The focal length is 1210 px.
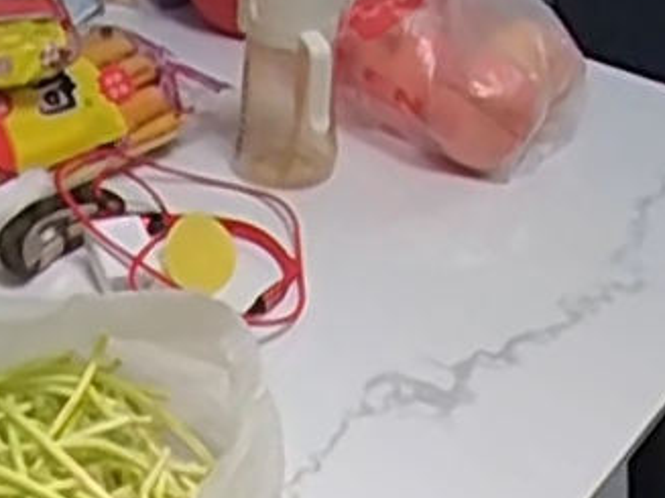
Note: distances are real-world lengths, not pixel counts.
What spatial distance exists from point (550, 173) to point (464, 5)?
14.4 cm

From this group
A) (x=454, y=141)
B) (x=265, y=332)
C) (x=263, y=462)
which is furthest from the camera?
(x=454, y=141)

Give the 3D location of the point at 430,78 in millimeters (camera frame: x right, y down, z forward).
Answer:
(71, -125, 888)

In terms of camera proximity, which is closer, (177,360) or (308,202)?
(177,360)

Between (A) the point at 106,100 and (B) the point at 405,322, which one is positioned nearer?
(A) the point at 106,100

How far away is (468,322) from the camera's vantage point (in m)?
0.982

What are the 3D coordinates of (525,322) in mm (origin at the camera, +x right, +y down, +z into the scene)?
(155, 59, 981)

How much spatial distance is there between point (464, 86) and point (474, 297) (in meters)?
0.181

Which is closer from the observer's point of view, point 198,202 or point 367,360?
point 198,202

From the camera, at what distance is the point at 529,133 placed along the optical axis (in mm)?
881

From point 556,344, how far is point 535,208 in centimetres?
19.5

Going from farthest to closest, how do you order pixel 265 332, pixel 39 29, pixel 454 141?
pixel 454 141, pixel 39 29, pixel 265 332

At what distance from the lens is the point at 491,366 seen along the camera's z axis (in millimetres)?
712

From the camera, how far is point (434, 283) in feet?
3.148

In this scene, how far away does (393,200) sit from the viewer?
90.6 cm

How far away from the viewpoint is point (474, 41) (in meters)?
0.896

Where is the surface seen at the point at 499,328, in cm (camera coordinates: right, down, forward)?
(13.5, 6.4, 98.6)

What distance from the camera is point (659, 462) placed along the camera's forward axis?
1.032 metres

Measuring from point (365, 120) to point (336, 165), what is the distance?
5.4 centimetres

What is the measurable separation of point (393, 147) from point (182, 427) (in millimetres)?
398

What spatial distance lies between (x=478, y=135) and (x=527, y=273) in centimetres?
12.9

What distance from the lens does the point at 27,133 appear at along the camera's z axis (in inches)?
33.01

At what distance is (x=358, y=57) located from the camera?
902mm
